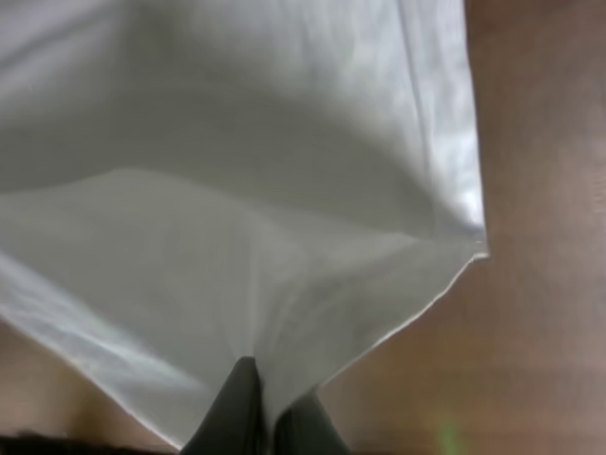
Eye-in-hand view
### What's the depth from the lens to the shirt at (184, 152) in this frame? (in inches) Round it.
approximately 8 in

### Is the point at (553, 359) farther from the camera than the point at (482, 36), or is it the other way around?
the point at (553, 359)

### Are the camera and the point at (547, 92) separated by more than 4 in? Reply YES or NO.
YES

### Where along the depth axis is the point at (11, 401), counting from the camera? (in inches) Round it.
approximately 18 in

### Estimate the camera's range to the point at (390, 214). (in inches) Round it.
approximately 7 in

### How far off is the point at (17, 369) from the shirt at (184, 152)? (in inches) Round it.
approximately 15 in

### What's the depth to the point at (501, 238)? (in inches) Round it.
approximately 7 in

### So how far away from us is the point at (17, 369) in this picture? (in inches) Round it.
approximately 16 in

